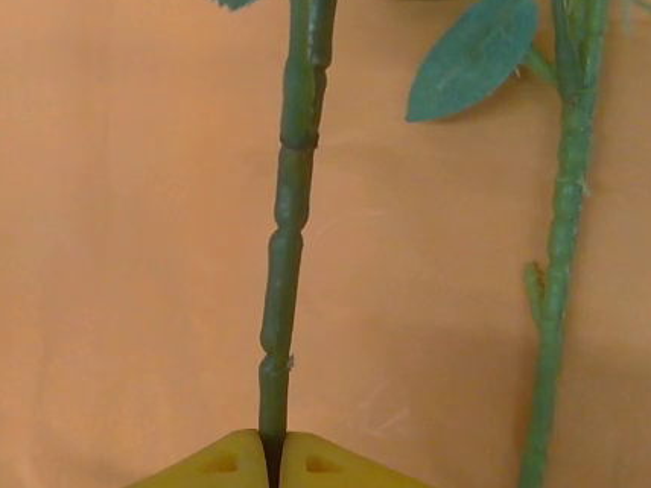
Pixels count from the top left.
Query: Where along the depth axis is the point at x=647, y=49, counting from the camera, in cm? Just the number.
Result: 12.4
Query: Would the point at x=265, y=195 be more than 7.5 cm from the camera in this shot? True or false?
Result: true
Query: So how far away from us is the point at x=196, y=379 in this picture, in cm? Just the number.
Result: 17.7
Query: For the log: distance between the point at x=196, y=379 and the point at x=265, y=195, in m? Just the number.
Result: 0.059
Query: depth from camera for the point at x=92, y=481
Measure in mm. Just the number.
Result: 195
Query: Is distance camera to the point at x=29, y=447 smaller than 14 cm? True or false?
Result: false
